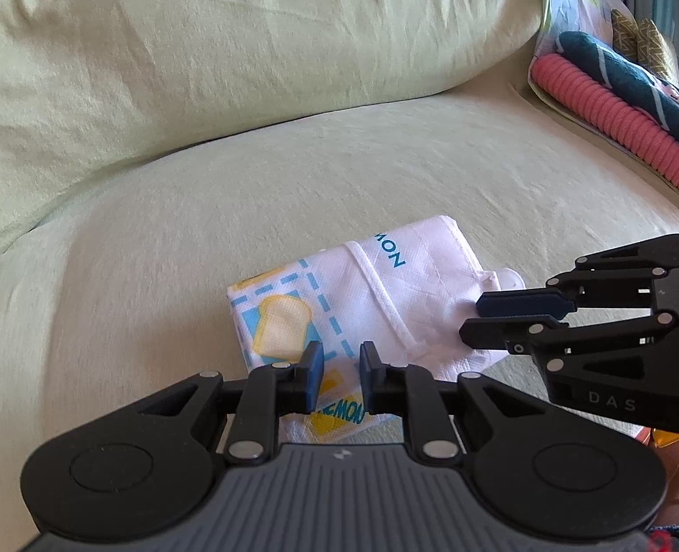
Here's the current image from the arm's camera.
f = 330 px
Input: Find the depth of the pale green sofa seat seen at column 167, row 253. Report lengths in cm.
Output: 28.1 centimeters
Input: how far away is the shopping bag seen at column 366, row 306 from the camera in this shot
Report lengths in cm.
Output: 16.8 centimeters
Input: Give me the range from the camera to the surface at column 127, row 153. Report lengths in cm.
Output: 42.3 centimeters
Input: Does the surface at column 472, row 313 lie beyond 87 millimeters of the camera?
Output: yep
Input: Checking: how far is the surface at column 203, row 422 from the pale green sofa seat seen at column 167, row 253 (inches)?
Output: 9.9 inches
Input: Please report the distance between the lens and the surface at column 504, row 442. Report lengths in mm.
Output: 57 millimeters
